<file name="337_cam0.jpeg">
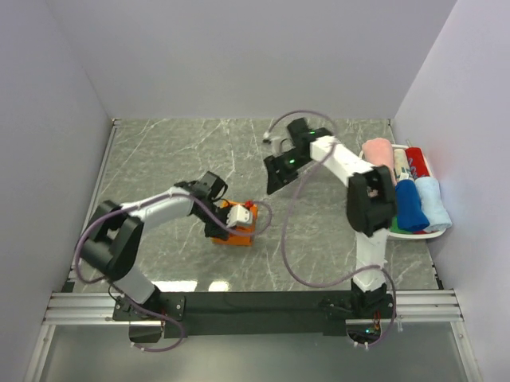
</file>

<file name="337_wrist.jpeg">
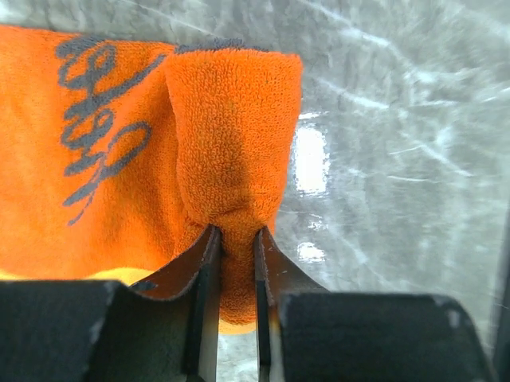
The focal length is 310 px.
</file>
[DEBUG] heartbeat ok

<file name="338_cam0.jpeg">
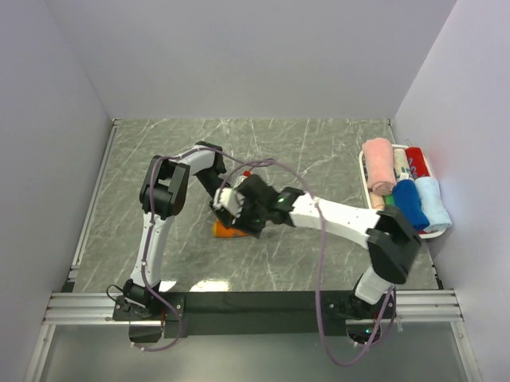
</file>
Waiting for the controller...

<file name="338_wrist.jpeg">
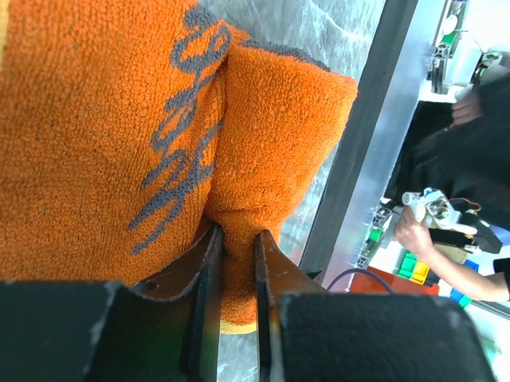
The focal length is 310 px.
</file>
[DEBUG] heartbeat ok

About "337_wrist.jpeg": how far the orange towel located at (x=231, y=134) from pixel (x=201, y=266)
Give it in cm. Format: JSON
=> {"result_cm": 5.2}
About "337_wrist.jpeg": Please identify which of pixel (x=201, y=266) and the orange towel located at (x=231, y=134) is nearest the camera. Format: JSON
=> {"result": "pixel (x=201, y=266)"}
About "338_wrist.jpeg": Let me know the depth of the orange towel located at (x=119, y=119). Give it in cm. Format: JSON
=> {"result_cm": 8.8}
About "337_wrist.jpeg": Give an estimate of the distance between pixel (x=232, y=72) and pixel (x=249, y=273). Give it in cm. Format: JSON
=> {"result_cm": 8.1}
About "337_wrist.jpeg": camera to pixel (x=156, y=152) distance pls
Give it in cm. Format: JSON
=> {"result_cm": 14.8}
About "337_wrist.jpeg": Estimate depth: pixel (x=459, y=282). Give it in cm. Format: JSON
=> {"result_cm": 19.6}
